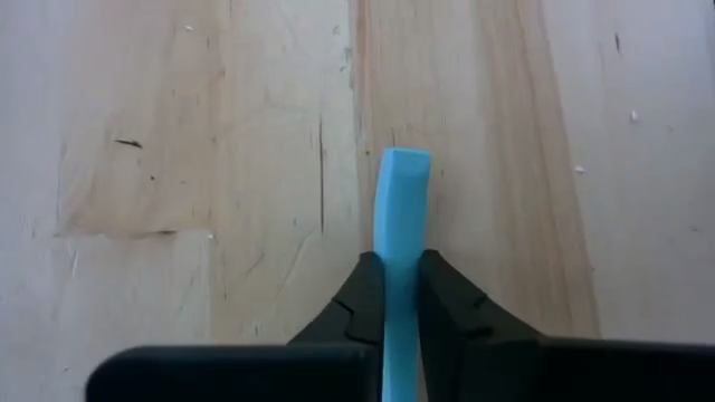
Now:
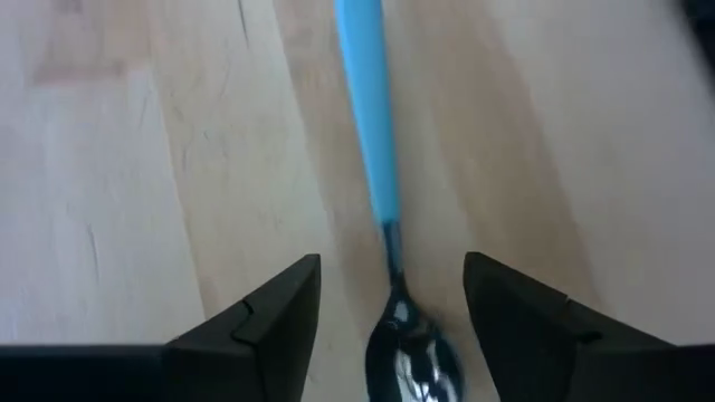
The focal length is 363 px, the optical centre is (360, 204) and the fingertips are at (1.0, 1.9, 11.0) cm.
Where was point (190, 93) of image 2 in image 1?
[245, 277]
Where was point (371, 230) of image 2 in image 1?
out of view
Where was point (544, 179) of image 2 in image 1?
out of view
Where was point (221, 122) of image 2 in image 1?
[275, 320]
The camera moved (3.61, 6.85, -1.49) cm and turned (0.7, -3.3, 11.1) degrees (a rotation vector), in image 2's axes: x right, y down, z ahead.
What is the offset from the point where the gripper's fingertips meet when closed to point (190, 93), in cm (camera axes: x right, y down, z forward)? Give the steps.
Match in image 1: (245, 277)
Lens distortion: small
Corrected for the turn = (245, 277) rotated by (-0.7, 3.3, -11.1) degrees = (284, 299)
Disparity in y = 299 - 93 = 206 px
Pixels from centre = 299 - 204 = 95 px
Depth = (focal length × move down - pixels from centre × move ahead) / disparity = (363 × 6.85 - 95 × (-1.49)) / 206 = (2486.55 - (-141.55)) / 206 = 2628.1 / 206 = 12.8 cm
Right of the camera = (x - centre x) × depth / focal length = (190 - 360) × 12.8 / 363 = -6.0 cm
Down from the camera = (y - centre y) × depth / focal length = (93 - 204) × 12.8 / 363 = -3.9 cm
From the fingertips = (right, down, depth) - fingertips = (-6.0, -3.9, 12.8) - (1.0, 1.9, 11.0) = (-7.0, -5.8, 1.8) cm
If I closed now, would that point be between the fingertips? no
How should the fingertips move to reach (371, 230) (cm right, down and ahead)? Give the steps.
Match in image 1: out of view, so can't triangulate
Depth ≈ 11.9 cm
Right of the camera = (x - centre x) × depth / focal length = (371 - 360) × 11.9 / 363 = 0.4 cm
Down from the camera = (y - centre y) × depth / focal length = (230 - 204) × 11.9 / 363 = 0.9 cm
From the fingertips = (right, down, depth) - fingertips = (0.4, 0.9, 11.9) - (1.0, 1.9, 11.0) = (-0.6, -1.0, 0.9) cm
If I closed now, would that point be between the fingertips? maybe
